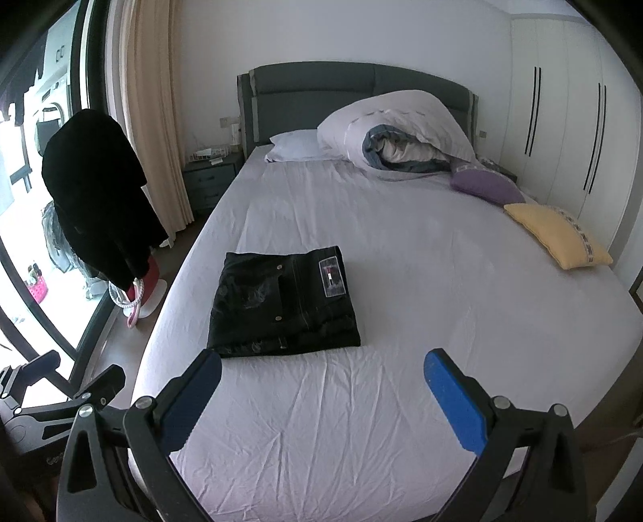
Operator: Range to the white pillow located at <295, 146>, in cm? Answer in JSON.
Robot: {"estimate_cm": 146.9}
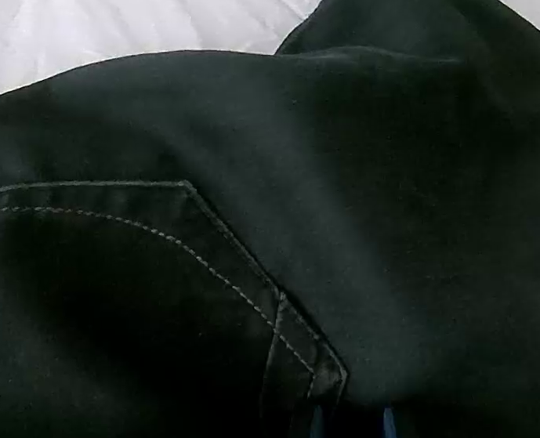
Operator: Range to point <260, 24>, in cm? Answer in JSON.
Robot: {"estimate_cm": 25.4}
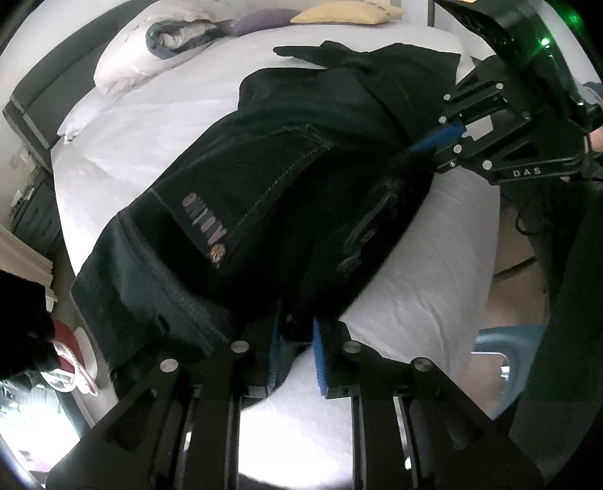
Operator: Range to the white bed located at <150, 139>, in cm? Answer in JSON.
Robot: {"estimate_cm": 40.1}
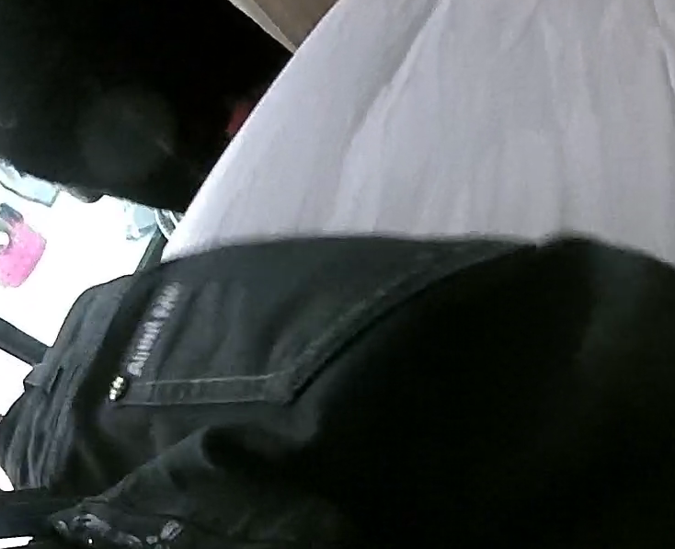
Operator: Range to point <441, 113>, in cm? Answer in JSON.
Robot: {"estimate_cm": 26.8}
